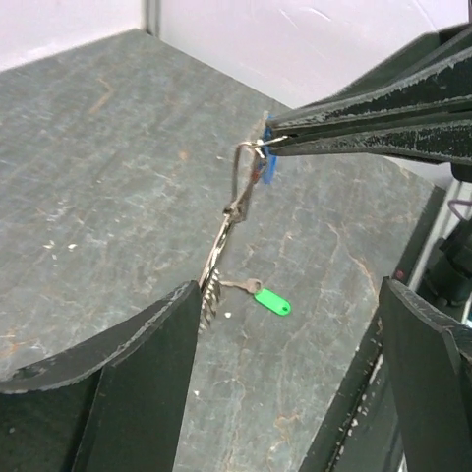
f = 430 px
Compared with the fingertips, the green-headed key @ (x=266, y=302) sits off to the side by 3.3cm to the left.
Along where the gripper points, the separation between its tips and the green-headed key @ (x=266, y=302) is 18.8cm.
